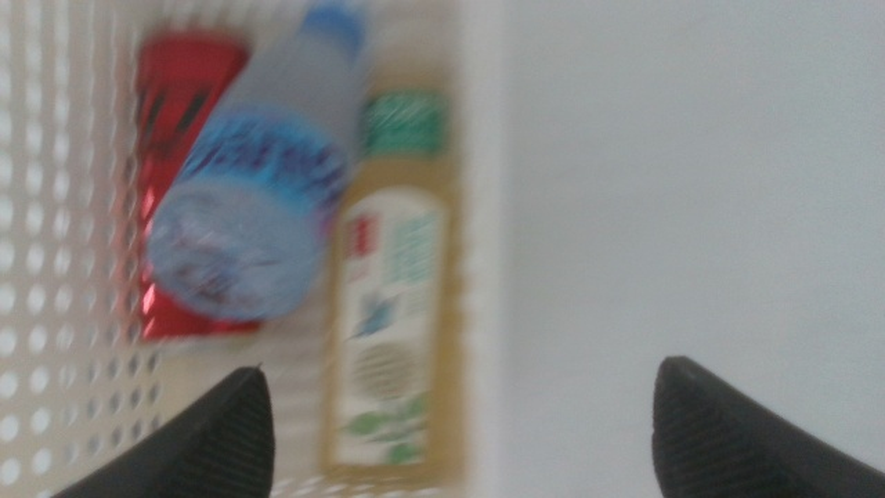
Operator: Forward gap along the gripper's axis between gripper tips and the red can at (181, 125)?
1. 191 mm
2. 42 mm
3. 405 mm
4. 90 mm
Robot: 1
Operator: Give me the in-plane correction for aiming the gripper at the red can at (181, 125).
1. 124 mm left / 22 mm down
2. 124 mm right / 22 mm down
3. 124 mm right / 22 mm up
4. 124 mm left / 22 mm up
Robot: 4
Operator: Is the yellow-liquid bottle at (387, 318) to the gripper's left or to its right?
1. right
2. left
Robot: 2
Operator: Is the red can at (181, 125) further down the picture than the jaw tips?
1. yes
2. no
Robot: 2
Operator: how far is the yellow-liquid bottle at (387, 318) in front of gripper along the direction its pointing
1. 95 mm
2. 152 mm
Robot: 2
